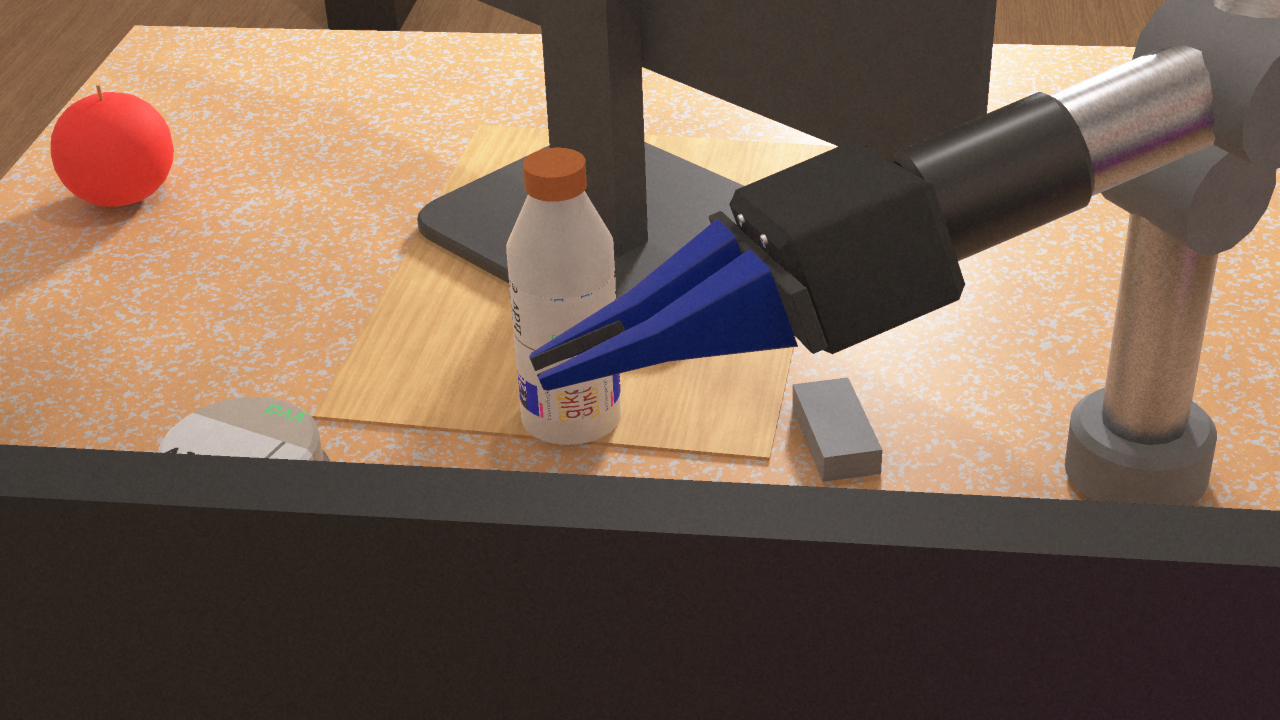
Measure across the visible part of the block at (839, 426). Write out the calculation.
Actual span ≈ 3.4 cm
Opposite edges: (806, 441), (866, 416)
Apparent span = sqrt((866 - 806)^2 + (441 - 416)^2) = 65 px
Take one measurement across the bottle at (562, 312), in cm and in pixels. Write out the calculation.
Actual span ≈ 15.6 cm
Opposite edges: (554, 148), (570, 444)
Apparent span = sqrt((570 - 554)^2 + (444 - 148)^2) = 296 px
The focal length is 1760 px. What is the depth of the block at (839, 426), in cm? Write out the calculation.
Distance = focal length * actual span / apparent span = 1760 * 3.4 / 65 = 92.1 cm
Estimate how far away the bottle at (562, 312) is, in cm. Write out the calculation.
Distance = focal length * actual span / apparent span = 1760 * 15.6 / 296 = 92.8 cm
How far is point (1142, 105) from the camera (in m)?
0.635
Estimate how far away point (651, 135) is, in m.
1.186
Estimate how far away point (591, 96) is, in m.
0.992
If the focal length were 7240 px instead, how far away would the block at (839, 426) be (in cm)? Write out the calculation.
Distance = focal length * actual span / apparent span = 7240 * 3.4 / 65 = 378.7 cm
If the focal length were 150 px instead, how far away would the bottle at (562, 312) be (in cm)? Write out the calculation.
Distance = focal length * actual span / apparent span = 150 * 15.6 / 296 = 7.9 cm
